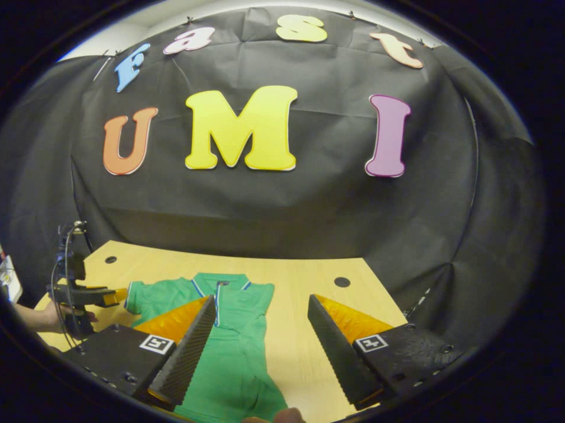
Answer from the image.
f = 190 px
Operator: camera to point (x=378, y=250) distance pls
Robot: 65.7 cm from the camera.
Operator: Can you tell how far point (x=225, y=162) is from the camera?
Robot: Looks like 52.5 cm.
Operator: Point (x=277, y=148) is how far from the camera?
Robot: Its depth is about 51.6 cm.
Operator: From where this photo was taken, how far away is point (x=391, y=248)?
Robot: 63.4 cm, roughly.
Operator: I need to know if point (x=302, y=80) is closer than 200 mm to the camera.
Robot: no
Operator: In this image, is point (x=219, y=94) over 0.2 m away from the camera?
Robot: yes
